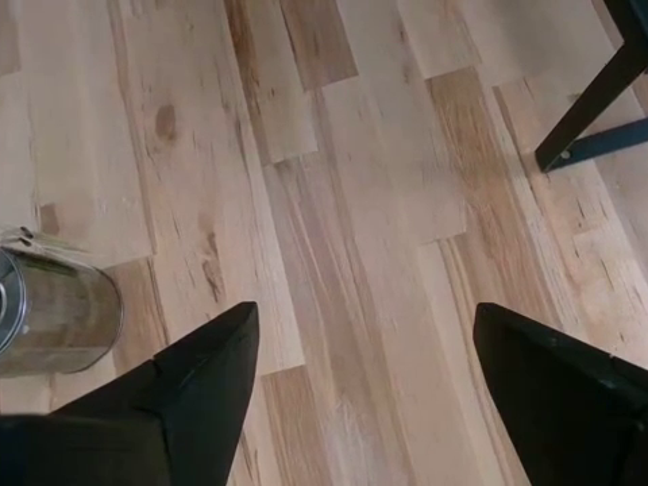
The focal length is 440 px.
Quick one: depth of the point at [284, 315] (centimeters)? 30.2 centimetres
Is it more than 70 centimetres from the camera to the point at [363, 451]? no
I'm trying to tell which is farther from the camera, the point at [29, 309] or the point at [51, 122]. the point at [51, 122]
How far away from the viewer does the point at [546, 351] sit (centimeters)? 7.6 centimetres
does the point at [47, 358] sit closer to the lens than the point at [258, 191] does yes
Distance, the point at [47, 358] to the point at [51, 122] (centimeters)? 20.3 centimetres
